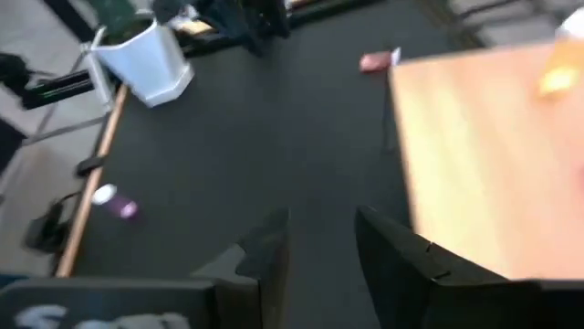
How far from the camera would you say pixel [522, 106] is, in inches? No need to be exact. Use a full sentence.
The z-distance from the camera to pixel [522, 106] is 10 in.
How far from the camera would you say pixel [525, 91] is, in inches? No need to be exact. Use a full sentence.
The z-distance from the camera to pixel [525, 91] is 10 in.
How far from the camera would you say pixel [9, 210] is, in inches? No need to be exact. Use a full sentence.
The z-distance from the camera to pixel [9, 210] is 72 in.
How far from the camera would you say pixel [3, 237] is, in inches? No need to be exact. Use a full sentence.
The z-distance from the camera to pixel [3, 237] is 66 in.
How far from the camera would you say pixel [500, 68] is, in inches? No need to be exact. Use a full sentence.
The z-distance from the camera to pixel [500, 68] is 11 in.
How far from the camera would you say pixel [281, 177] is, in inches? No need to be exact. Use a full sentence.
The z-distance from the camera to pixel [281, 177] is 18 in.
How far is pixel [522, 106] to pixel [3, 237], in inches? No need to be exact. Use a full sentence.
Between pixel [522, 106] and pixel [3, 237], the distance is 94 in.
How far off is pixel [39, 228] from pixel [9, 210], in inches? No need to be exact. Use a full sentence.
The Euclidean distance from pixel [9, 210] to pixel [39, 228] measures 77 in.
